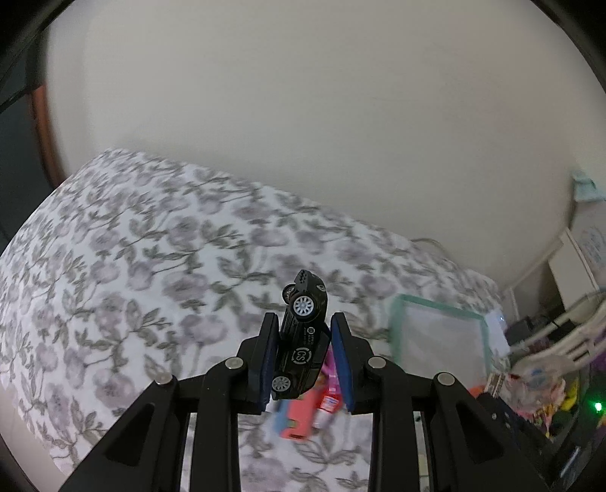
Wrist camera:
- Report the depth value at the spot at (489, 356).
Options: 56.1 inches | 26.3 inches | 12.3 inches
- 12.3 inches
- From the camera, how far is the spot at (469, 110)?
Options: 16.6 inches | 11.1 inches | 7.4 inches | 4.9 inches
- 11.1 inches
- Would you say the spot at (137, 103) sits under 30 inches away from the camera?
Options: Yes | No
- Yes
- I'd like the distance from the camera to the spot at (183, 108).
Options: 16.5 inches | 9.3 inches | 5.2 inches
- 16.5 inches
